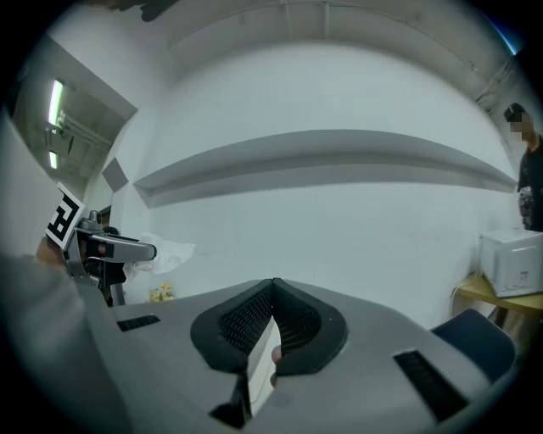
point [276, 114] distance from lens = 435 mm
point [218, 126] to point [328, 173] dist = 541 mm
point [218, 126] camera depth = 483 mm
